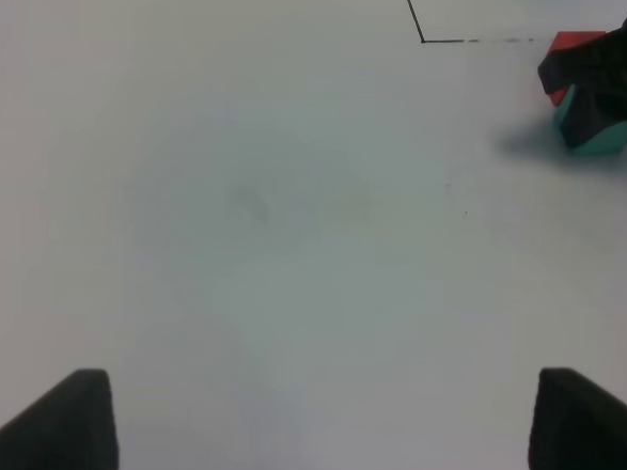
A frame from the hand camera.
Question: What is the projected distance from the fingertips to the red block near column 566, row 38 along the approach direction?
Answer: The along-axis distance from the fingertips to the red block near column 566, row 38 works out to 40.0cm.

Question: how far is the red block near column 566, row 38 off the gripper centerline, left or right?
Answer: Lining my fingers up with the red block near column 566, row 38 takes a sideways move of 18.8cm to the right.

